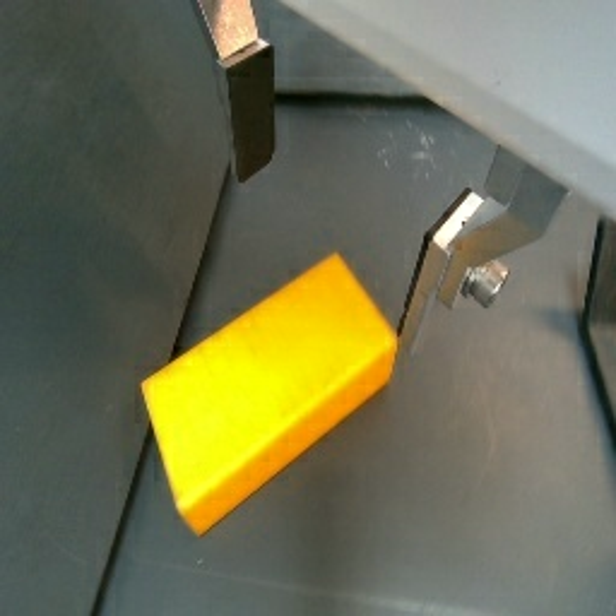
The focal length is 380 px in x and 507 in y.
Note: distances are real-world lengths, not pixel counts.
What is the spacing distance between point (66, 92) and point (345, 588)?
0.210m

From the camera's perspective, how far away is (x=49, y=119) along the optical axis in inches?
6.75

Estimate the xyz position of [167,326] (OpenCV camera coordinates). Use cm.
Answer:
(-6.7, 0.6, 19.0)

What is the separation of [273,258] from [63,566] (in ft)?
0.481

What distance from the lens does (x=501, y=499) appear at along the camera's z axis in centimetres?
15.7

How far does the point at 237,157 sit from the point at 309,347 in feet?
0.218

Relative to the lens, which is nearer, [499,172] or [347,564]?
[499,172]

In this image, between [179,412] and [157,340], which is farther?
[157,340]

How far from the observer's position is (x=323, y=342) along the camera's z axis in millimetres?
163

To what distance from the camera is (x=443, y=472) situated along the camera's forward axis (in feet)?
0.536

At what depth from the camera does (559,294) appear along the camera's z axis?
0.204m

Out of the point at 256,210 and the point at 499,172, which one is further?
the point at 256,210

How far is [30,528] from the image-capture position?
13.1 cm

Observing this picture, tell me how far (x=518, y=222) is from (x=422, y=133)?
202 mm

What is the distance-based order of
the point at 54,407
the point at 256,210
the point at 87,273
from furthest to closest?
the point at 256,210 > the point at 87,273 > the point at 54,407

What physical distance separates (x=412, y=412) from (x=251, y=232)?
125 millimetres

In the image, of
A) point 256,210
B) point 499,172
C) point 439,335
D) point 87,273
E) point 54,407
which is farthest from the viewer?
point 256,210

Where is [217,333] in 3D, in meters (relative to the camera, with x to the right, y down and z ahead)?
(-0.037, 0.008, 0.168)

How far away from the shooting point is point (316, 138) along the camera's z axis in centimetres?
27.7

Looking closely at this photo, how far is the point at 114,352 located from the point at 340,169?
6.62 inches

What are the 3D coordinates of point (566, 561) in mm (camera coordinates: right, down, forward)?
(104, 74, 146)

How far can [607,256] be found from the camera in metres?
0.179

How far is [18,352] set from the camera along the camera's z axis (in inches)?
5.53
